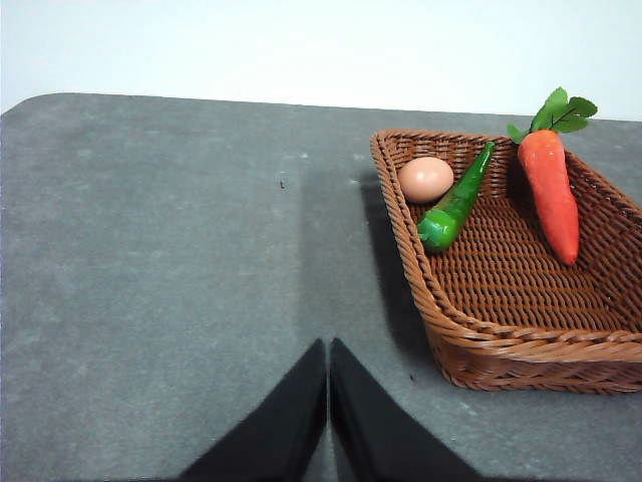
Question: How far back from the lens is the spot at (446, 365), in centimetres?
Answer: 25.8 centimeters.

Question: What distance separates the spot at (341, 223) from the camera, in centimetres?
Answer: 42.1 centimeters.

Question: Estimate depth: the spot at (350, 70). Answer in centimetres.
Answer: 70.3 centimeters.

